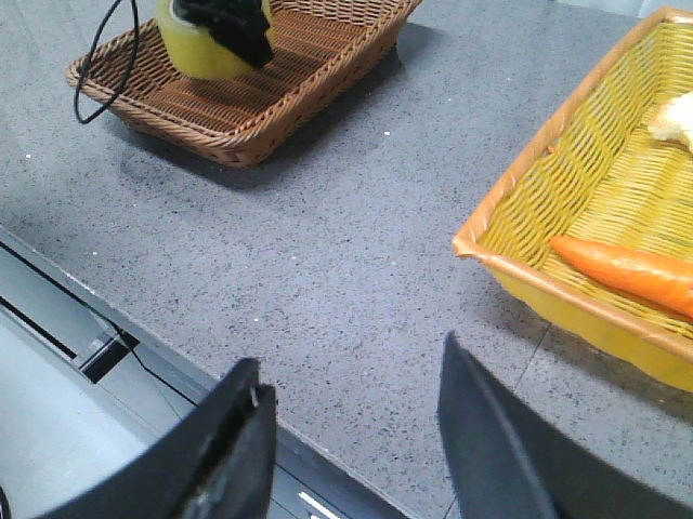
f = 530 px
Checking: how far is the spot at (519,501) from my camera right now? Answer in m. Roughly 0.066 meters.
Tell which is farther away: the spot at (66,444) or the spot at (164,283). The spot at (66,444).
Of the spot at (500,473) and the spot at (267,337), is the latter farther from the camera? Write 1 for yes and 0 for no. 1
